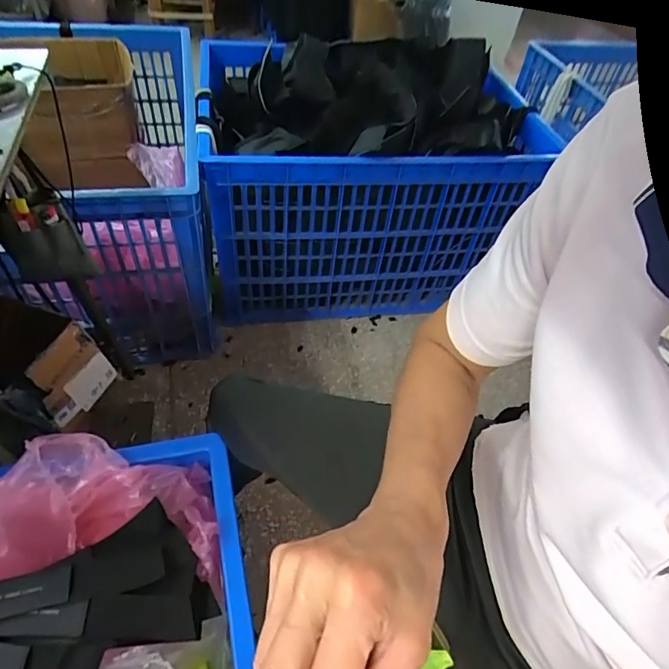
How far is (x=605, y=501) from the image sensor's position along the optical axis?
0.857ft

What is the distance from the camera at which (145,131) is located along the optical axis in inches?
59.59

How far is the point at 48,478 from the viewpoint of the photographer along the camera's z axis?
563mm

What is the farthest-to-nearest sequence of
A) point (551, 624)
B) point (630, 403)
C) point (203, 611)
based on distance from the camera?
point (203, 611)
point (551, 624)
point (630, 403)

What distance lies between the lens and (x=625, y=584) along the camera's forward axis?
0.831ft

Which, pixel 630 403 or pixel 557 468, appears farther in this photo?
pixel 557 468

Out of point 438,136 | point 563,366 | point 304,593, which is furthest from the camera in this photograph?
point 438,136

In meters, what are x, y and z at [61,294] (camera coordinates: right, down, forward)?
(-0.577, -0.085, 1.007)

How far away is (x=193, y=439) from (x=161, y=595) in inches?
7.18

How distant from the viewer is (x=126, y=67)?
127.7cm

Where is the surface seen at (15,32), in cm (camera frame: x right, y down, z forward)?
(-81.4, -77.0, 121.5)

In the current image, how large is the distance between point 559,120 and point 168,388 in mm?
1400

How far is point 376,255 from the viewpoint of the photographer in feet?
3.92

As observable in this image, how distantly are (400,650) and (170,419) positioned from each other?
3.216ft

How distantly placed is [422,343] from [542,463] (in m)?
0.13

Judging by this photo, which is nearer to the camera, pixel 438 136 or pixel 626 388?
pixel 626 388

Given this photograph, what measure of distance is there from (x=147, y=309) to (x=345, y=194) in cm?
50.3

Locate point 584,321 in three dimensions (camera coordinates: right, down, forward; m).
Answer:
(0.134, -0.007, 0.255)

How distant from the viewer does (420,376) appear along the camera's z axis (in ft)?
1.26

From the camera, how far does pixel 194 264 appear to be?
1016 mm

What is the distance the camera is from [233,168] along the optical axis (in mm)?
951

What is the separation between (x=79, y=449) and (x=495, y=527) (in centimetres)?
47.8
